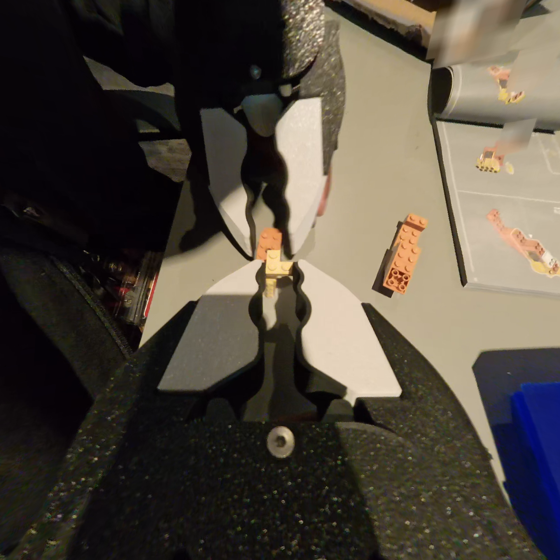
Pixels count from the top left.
(1) Tell me if point <210, 74> is nearer to the camera than 5 cm.
Solution: no
(2) Tell me if the open instruction booklet at pixel <500, 197> is nearer to the camera than 15 cm.
Solution: no
(3) Tell me if point <118, 54> is nearer to the camera than 40 cm.
Solution: yes
